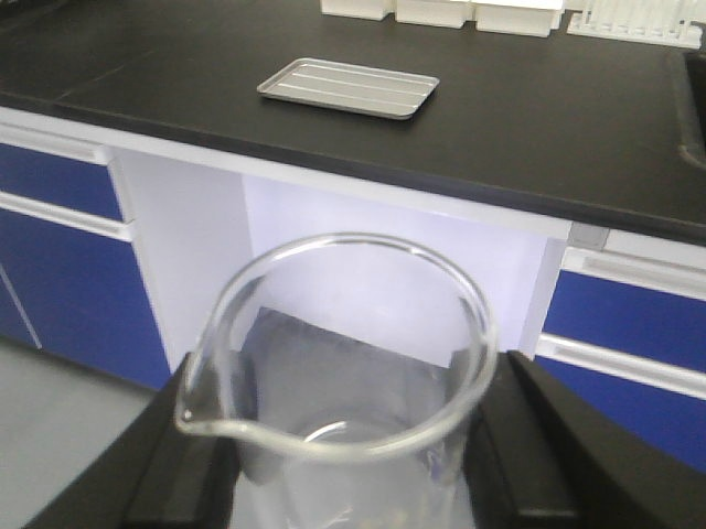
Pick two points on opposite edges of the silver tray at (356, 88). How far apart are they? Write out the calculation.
True size ≈ 23.7 cm
Opposite edges: (273, 76), (425, 99)
Apparent size = √((425 − 273)² + (99 − 76)²) = 154 px
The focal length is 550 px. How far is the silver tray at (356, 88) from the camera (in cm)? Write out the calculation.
Distance from the camera = focal length × true size ÷ apparent size = 550 × 23.7 ÷ 154 = 84.6 cm
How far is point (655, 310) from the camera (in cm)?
63.1
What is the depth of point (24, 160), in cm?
91.7
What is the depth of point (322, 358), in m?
0.13
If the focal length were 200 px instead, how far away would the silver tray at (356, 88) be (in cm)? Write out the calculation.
Distance from the camera = focal length × true size ÷ apparent size = 200 × 23.7 ÷ 154 = 30.8 cm
